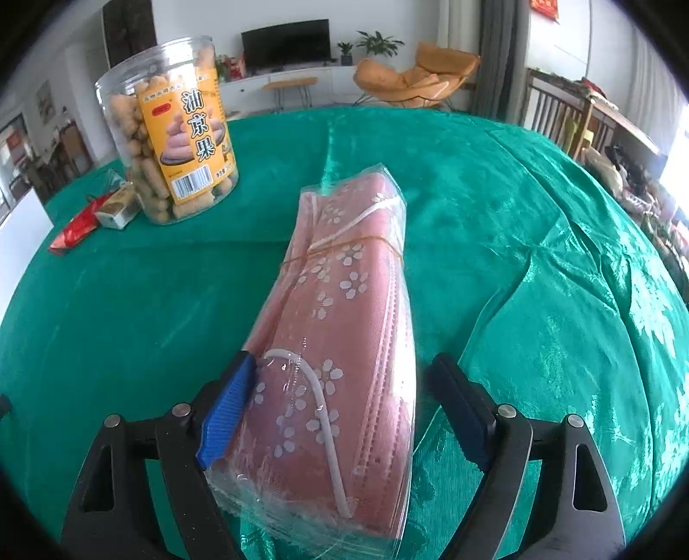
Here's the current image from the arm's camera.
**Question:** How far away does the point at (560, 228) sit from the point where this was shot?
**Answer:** 17.6 cm

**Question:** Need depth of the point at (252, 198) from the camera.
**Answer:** 21.0 cm

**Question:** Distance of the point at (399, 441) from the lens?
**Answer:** 7.5 cm

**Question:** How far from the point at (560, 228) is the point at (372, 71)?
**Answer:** 178.3 cm

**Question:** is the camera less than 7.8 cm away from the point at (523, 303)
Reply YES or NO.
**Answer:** NO

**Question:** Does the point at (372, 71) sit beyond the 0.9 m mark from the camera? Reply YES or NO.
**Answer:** YES

